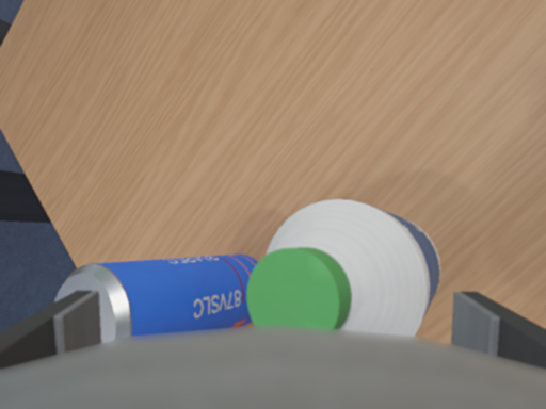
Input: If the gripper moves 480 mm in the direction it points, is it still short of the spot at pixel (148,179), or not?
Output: No.
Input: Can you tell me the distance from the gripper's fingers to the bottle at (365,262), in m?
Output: About 0.036 m.
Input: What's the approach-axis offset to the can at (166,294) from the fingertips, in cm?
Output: About 6.3 cm.
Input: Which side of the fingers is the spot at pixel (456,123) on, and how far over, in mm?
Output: 110 mm to the right.
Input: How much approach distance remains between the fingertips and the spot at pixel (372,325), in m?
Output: About 0.010 m.
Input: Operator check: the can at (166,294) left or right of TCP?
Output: Left.
